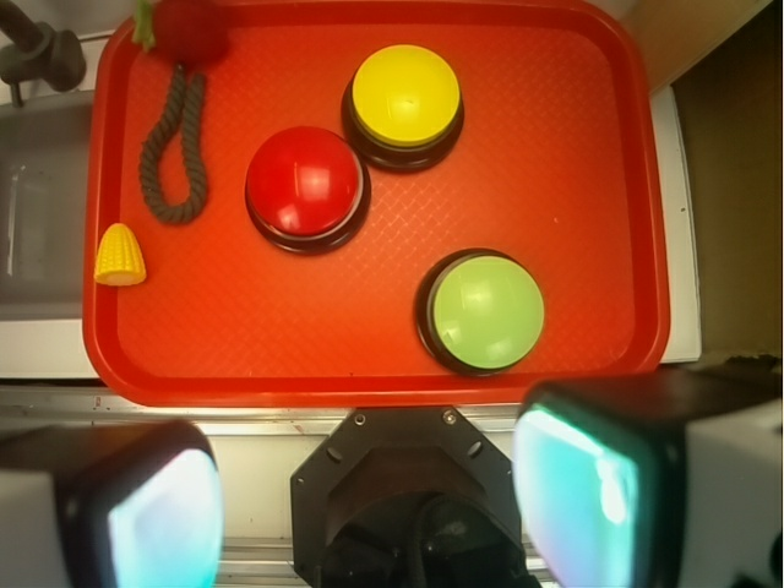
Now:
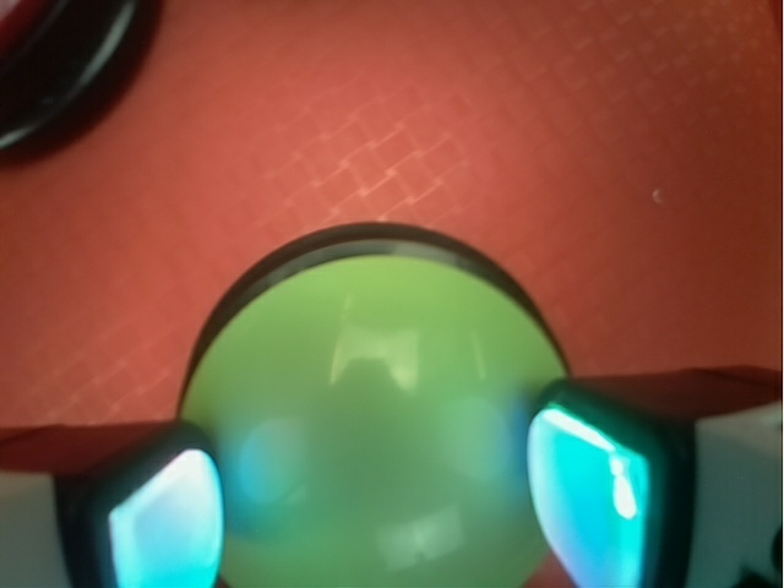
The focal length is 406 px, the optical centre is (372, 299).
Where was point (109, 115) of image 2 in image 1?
[361, 229]
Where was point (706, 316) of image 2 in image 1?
[586, 259]
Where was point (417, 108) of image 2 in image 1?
[467, 208]
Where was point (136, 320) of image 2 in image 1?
[386, 299]
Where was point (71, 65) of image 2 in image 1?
[357, 216]
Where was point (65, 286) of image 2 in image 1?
[357, 292]
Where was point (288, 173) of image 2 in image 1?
[428, 238]
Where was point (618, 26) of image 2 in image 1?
[532, 160]
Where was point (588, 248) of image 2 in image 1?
[535, 243]
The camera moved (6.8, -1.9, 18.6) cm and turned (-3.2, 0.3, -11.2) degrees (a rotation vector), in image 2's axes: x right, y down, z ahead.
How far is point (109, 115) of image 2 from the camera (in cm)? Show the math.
Match in image 1: (361, 229)
Lens distortion: too large to triangulate
Estimated depth: about 9.6 cm
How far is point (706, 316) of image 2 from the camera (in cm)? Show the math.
Match in image 1: (586, 259)
Lens distortion: too large to triangulate
Estimated depth: about 10.3 cm
